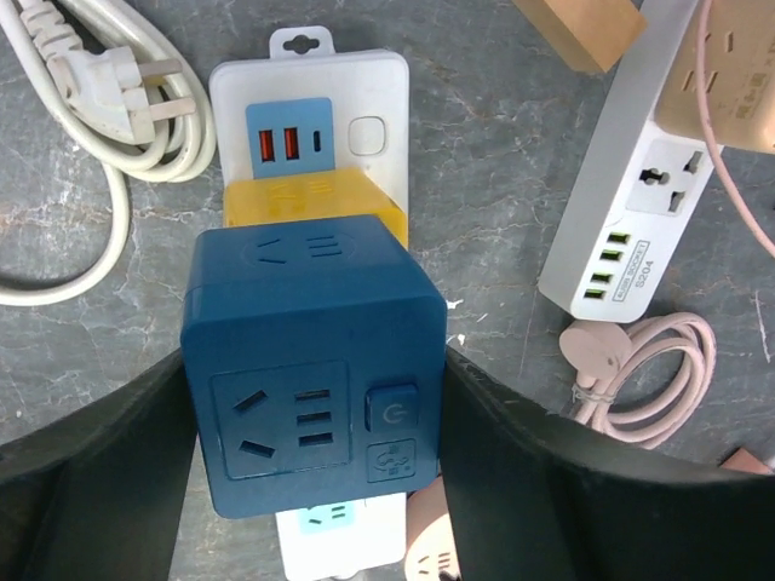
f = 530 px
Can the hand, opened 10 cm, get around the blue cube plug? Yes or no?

Yes

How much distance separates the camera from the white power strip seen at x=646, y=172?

24.6 cm

